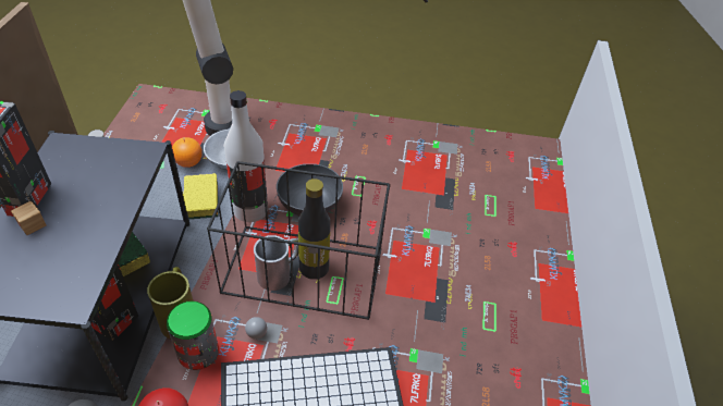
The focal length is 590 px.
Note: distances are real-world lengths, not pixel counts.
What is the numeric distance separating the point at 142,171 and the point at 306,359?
439 mm

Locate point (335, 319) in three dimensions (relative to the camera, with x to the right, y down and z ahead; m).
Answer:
(-0.048, 0.219, 1.091)

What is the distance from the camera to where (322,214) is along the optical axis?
3.433ft

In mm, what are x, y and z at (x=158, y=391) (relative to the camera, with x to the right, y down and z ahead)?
(-319, 297, 896)

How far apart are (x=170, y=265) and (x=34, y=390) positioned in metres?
0.322

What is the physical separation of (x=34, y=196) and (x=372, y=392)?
64.7 centimetres

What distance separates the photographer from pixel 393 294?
114.0 centimetres

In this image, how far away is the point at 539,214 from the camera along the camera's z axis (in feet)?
4.315

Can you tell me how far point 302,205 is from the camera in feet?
4.220

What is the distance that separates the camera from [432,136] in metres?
1.484

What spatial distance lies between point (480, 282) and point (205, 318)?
0.544m

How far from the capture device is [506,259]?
1.220 m

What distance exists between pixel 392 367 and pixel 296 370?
0.166 m

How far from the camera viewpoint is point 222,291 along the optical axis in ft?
3.653

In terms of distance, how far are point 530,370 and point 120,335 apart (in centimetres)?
73.3

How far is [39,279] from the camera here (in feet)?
2.752

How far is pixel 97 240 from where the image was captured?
0.898 metres

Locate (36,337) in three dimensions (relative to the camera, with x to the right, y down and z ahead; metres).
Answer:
(-0.580, 0.241, 1.004)
